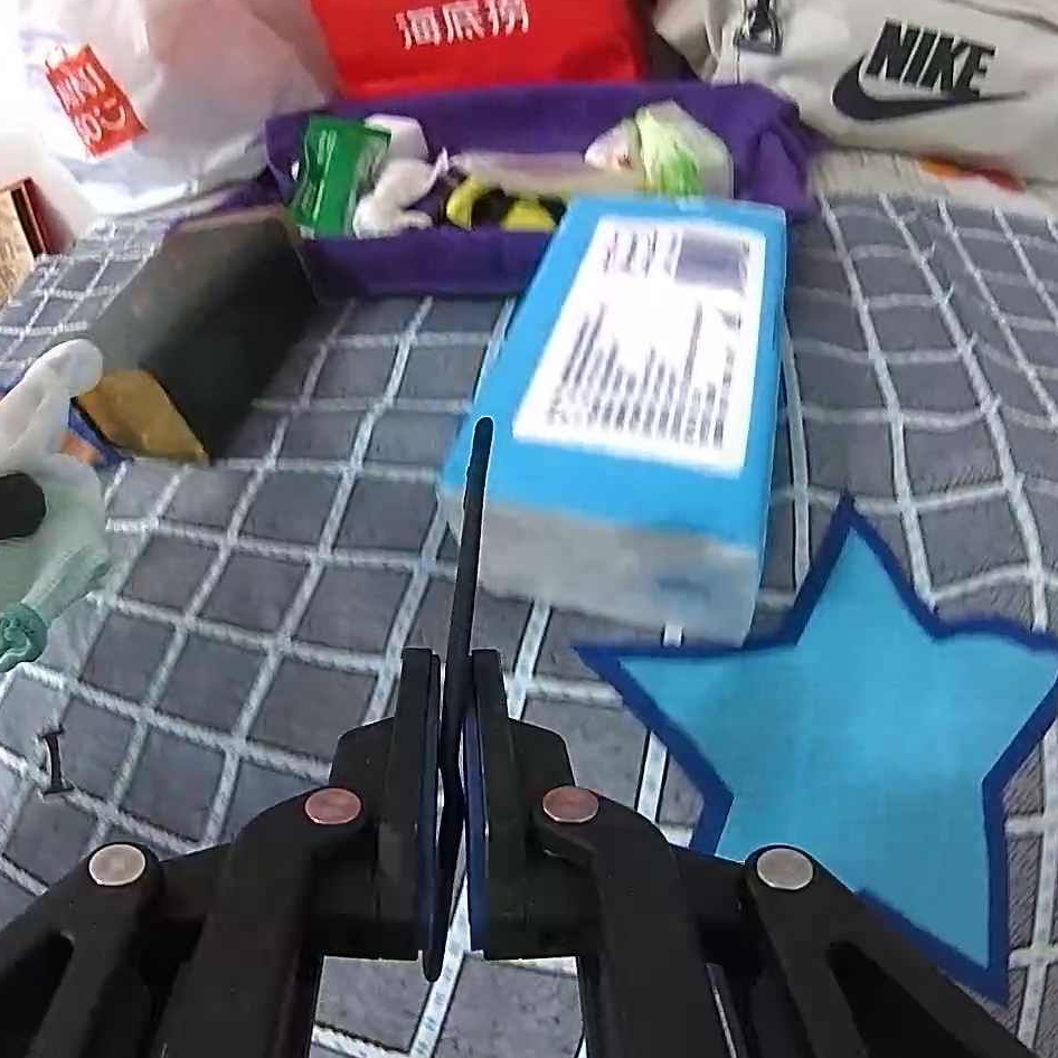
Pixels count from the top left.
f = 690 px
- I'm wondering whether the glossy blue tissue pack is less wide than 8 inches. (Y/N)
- Y
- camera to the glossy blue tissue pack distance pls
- 7.5 inches
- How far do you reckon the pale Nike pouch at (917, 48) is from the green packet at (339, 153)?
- 15.0 inches
